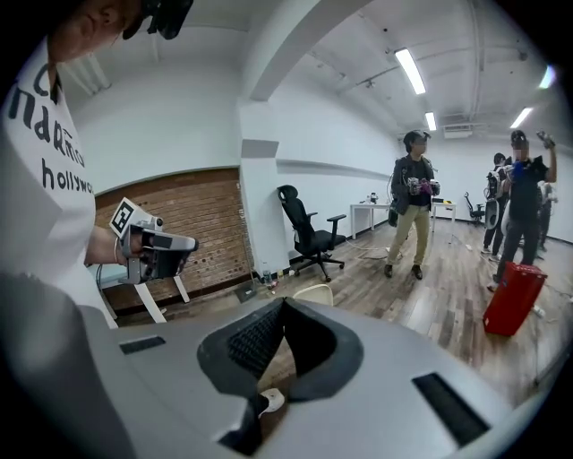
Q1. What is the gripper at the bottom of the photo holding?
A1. The gripper isn't holding anything.

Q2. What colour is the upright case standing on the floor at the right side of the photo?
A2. The case is red.

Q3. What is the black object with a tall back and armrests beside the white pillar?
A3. An office chair

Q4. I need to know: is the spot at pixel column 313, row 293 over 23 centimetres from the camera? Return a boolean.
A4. true

